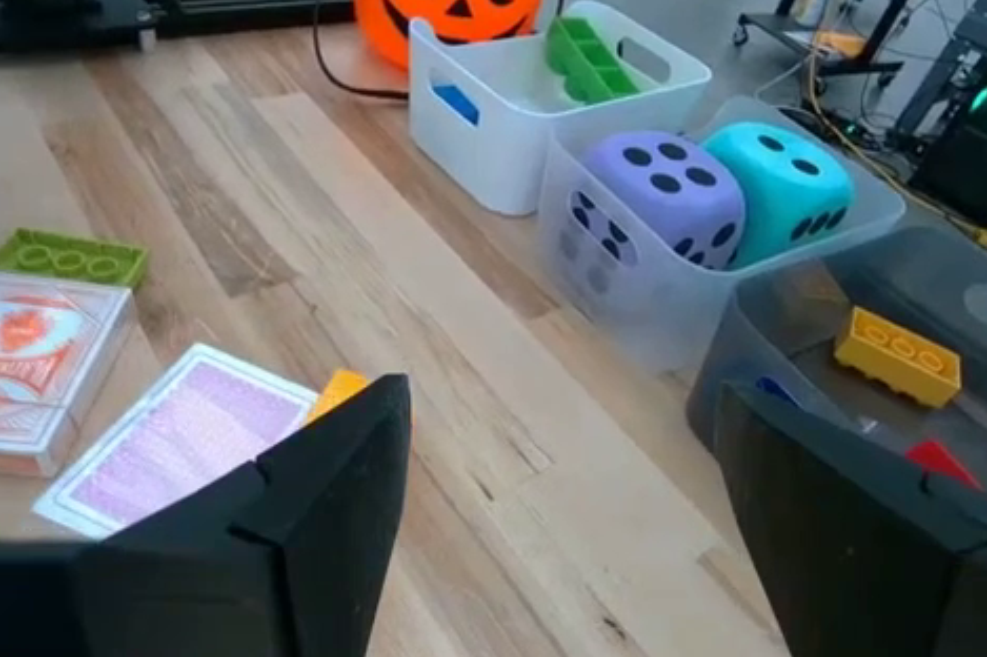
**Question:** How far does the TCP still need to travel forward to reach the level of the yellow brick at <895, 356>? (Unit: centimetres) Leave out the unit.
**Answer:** 25.4

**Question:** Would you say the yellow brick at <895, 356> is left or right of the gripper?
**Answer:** right

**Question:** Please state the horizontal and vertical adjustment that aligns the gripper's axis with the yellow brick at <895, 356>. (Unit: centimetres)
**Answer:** right by 21.3 and down by 11.7

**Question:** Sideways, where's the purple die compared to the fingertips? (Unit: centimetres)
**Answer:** right by 7.9

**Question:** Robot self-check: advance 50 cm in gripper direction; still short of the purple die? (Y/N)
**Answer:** N

